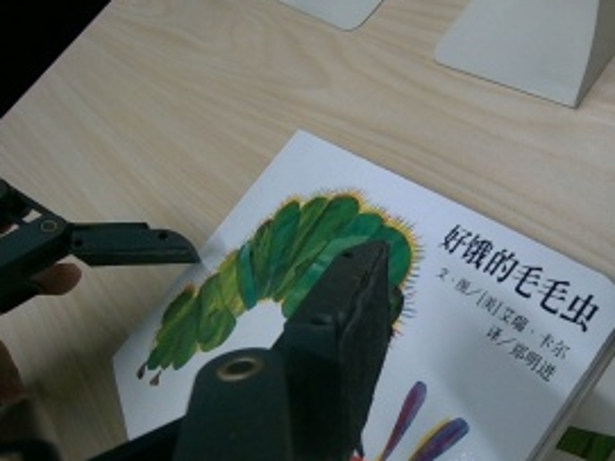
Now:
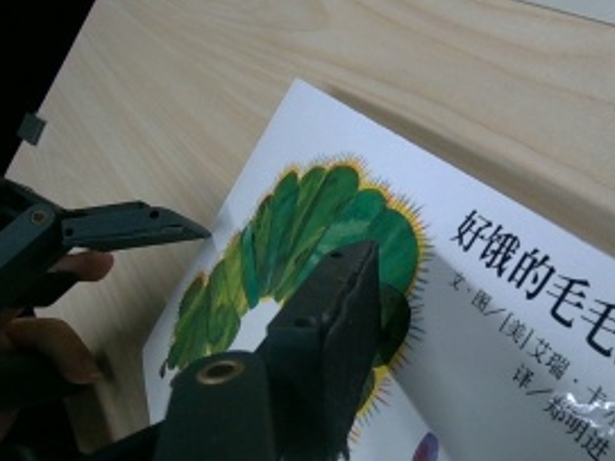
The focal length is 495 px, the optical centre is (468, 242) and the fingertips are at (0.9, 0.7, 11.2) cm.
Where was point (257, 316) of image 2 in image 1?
[256, 315]
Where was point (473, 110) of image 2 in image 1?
[457, 157]
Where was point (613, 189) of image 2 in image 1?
[565, 216]
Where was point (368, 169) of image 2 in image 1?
[368, 198]
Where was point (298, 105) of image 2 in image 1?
[301, 148]
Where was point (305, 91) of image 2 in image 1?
[308, 138]
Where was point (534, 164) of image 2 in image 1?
[505, 198]
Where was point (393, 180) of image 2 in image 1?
[390, 206]
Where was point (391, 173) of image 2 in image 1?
[388, 201]
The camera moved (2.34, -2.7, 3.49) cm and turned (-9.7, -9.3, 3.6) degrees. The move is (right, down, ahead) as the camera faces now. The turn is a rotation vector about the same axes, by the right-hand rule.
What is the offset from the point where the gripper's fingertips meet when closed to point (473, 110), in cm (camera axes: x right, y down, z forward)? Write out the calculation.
Same point in image 1: (457, 157)
Lens distortion: small
Corrected for the turn = (457, 157) rotated by (9.7, 9.3, -3.6) degrees = (531, 64)
Parallax in x = 531 - 473 = 58 px
Pixels from centre = 531 - 468 = 63 px
Depth = (focal length * move right - pixels from centre * move ahead) / parallax = (495 * 2.34 - 63 * 3.49) / 58 = (1158.3 - 219.87) / 58 = 938.43 / 58 = 16.2 cm
Right of the camera = (x - centre x) * depth / focal length = (473 - 468) * 16.2 / 495 = 0.2 cm
Down from the camera = (y - centre y) * depth / focal length = (110 - 242) * 16.2 / 495 = -4.3 cm
Offset = (right, down, depth) - fingertips = (0.2, -4.3, 16.2) - (0.9, 0.7, 11.2) = (-0.7, -5.0, 5.0) cm
Between the fingers? no
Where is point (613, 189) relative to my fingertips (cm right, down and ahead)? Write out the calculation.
Same point in image 1: (565, 216)
Lens distortion: small
Corrected for the turn = (565, 216) rotated by (9.7, 9.3, -3.6) degrees = (651, 118)
Parallax in y = 118 - 189 = -71 px
Pixels from centre = 118 - 242 = -124 px
Depth = (focal length * move down - pixels from centre * move ahead) / parallax = (495 * (-2.7) - (-124) * 3.49) / (-71) = (-1336.5 - (-432.76)) / (-71) = -903.74 / (-71) = 12.7 cm
Right of the camera = (x - centre x) * depth / focal length = (613 - 468) * 12.7 / 495 = 3.7 cm
Down from the camera = (y - centre y) * depth / focal length = (189 - 242) * 12.7 / 495 = -1.4 cm
Offset = (right, down, depth) - fingertips = (3.7, -1.4, 12.7) - (0.9, 0.7, 11.2) = (2.8, -2.1, 1.5) cm
Between the fingers? no
